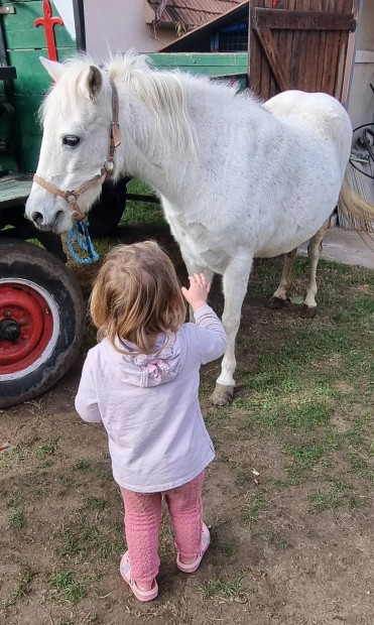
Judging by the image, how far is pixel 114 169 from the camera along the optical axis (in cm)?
242

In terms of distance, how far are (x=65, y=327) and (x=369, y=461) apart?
1.75 metres

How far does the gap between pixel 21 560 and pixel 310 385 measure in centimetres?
187

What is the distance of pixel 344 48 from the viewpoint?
5410 mm

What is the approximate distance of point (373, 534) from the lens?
2.16 metres

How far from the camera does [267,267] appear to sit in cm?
500

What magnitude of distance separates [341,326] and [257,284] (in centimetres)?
96

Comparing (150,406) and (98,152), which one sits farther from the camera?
(98,152)

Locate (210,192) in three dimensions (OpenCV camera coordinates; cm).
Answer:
(12, -62, 267)

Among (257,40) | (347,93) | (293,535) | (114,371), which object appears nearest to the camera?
(114,371)

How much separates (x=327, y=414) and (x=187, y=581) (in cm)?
129

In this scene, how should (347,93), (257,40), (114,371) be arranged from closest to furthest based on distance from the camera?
(114,371), (257,40), (347,93)

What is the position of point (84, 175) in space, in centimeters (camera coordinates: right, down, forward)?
(-46, -62, 235)

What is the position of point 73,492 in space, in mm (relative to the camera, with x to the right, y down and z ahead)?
(-522, 824, 2391)

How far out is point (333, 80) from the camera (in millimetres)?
5461

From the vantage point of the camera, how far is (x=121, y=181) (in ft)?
13.4

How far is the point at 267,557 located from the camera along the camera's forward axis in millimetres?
2062

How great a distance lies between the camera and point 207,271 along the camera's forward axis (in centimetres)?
320

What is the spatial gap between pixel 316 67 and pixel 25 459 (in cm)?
466

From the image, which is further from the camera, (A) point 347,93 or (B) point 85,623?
(A) point 347,93

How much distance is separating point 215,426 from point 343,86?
179 inches

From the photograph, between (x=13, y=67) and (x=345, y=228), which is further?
(x=345, y=228)

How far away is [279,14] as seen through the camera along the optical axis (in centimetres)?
468
